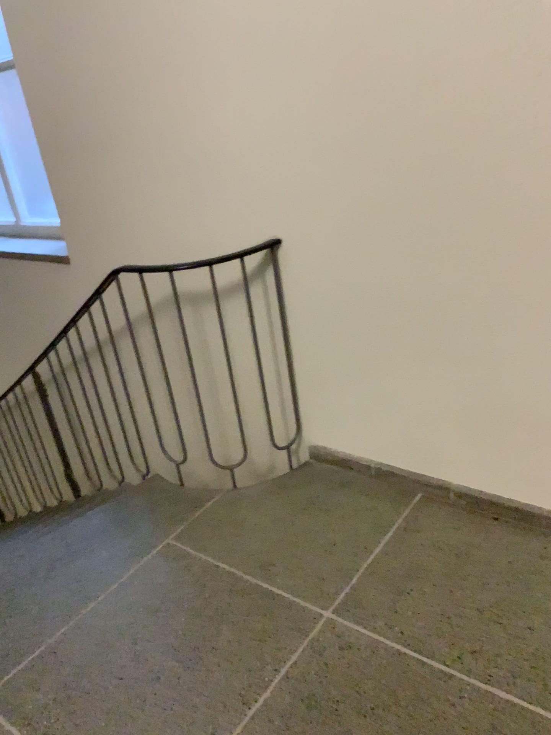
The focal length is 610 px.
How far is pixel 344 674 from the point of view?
1583 millimetres

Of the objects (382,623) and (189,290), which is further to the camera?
(189,290)

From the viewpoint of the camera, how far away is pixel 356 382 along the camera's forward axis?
224cm

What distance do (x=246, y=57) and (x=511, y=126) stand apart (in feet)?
2.87

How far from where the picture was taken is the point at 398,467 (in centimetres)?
227

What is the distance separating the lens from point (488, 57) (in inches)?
60.3

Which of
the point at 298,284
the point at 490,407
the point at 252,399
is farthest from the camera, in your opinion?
the point at 252,399

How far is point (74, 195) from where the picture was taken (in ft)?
9.29

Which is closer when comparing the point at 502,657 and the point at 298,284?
the point at 502,657

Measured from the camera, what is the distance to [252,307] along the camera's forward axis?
95.6 inches

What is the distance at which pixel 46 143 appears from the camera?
2.80m

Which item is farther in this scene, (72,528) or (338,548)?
(72,528)

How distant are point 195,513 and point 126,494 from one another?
415 mm

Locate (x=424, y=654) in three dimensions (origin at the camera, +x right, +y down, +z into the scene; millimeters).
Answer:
(390, 765, 1593)

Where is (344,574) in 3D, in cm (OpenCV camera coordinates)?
(22, 66, 189)

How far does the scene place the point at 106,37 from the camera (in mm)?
2297

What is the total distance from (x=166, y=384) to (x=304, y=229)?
3.09ft

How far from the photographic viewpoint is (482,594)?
69.4 inches

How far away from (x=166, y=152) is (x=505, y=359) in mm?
1449

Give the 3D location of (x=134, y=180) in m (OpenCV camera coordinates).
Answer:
(-0.57, -0.73, 2.52)

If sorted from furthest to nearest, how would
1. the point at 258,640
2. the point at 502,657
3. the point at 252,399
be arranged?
the point at 252,399, the point at 258,640, the point at 502,657

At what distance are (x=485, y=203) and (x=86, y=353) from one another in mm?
2159

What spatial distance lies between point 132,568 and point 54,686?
44cm
